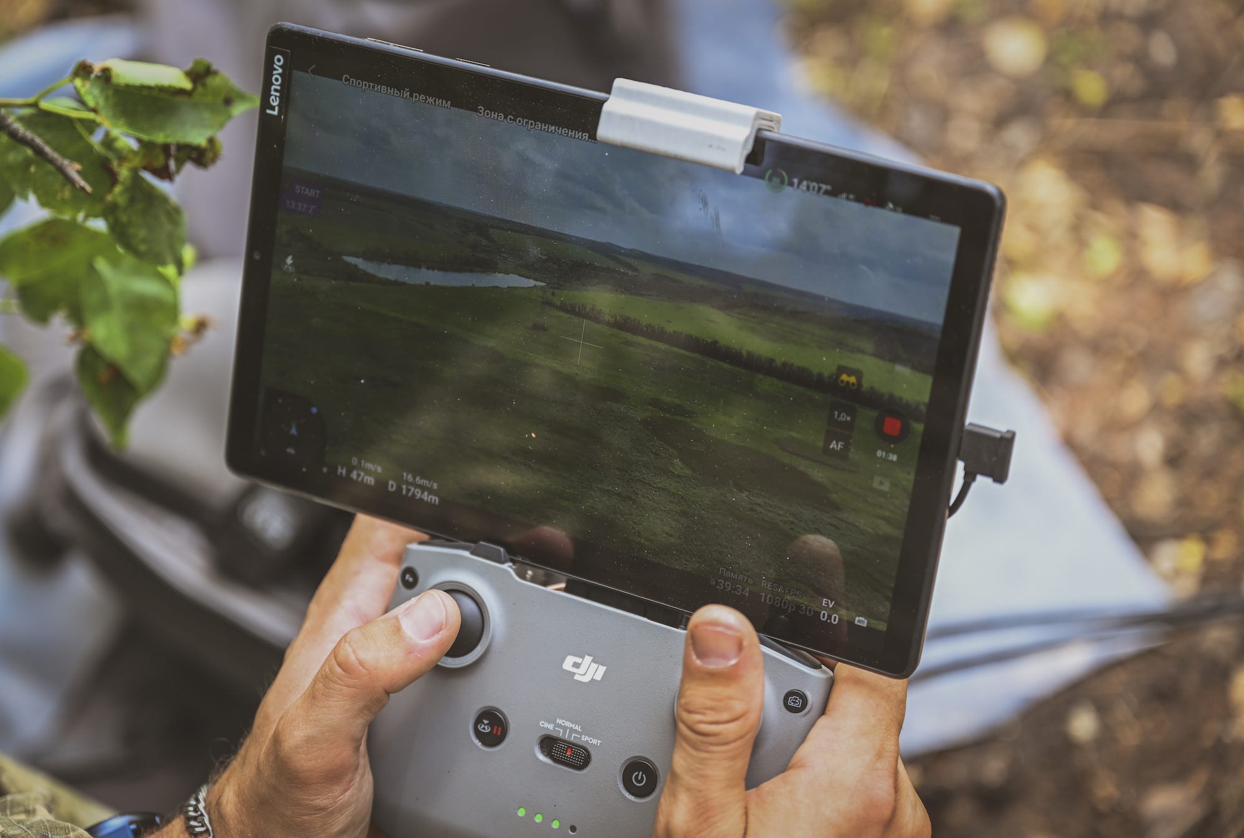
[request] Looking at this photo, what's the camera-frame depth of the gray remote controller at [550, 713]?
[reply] That's 426 mm.
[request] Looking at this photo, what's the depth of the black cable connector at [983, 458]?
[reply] That's 399 mm.
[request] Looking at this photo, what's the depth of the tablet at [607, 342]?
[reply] That's 414 mm.
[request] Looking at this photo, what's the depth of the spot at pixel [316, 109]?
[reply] That's 427 mm.
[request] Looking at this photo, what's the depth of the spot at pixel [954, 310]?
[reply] That's 384 mm.
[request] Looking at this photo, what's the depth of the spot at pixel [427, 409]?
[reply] That's 441 mm.
